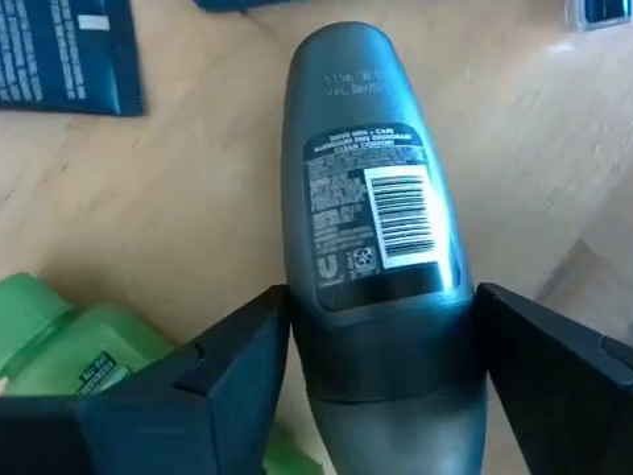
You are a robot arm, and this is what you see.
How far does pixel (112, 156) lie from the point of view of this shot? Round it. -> The z-distance from the camera to pixel (112, 156) is 0.12 metres.
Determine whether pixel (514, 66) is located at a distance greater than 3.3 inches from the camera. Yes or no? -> yes
